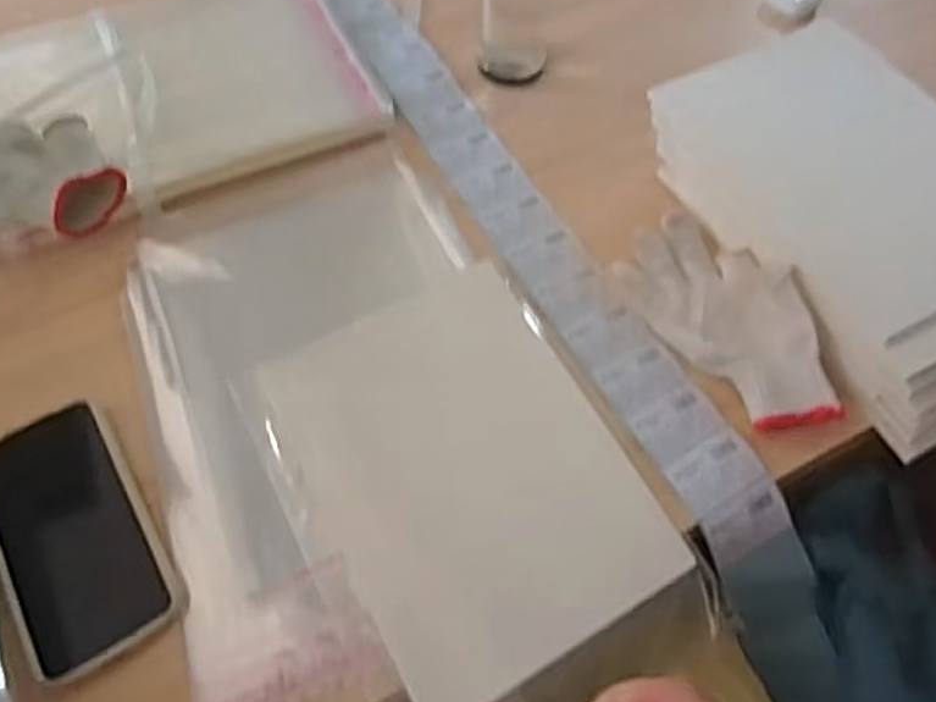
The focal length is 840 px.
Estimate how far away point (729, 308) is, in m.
0.580
